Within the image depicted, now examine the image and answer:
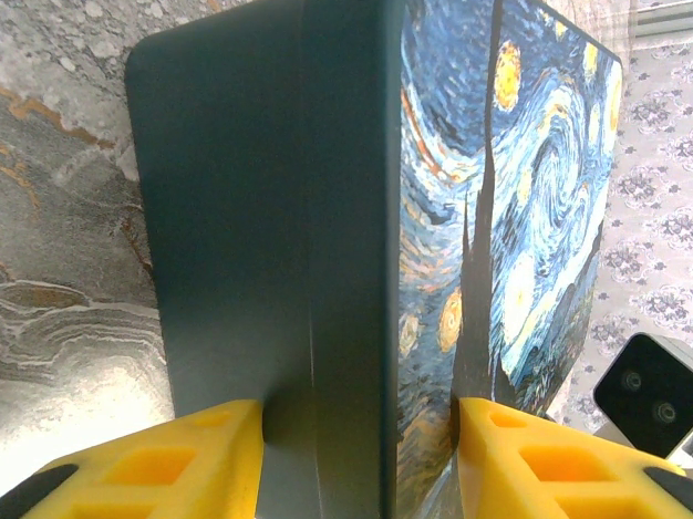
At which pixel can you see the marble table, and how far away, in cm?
[58,216], 9.2 cm

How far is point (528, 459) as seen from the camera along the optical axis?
2.73 inches

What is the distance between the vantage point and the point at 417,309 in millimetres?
71

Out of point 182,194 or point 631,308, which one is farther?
point 631,308

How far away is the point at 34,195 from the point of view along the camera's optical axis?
0.290 ft

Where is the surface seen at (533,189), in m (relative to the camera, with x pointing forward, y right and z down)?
(0.109, 0.047, -0.018)

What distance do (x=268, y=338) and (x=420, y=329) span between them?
3.0cm

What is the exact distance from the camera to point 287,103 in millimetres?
70

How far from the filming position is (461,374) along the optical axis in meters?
0.090

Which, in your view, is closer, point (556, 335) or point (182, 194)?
point (182, 194)

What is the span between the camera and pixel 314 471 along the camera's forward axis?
82mm

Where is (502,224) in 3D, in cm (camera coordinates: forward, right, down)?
(9.6, 3.4, -0.8)

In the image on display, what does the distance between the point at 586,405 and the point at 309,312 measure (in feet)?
2.280

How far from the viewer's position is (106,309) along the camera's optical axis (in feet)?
0.340

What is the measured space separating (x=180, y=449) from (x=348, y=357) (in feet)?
0.102

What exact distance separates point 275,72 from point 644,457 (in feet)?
0.273

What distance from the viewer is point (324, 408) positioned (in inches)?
3.06
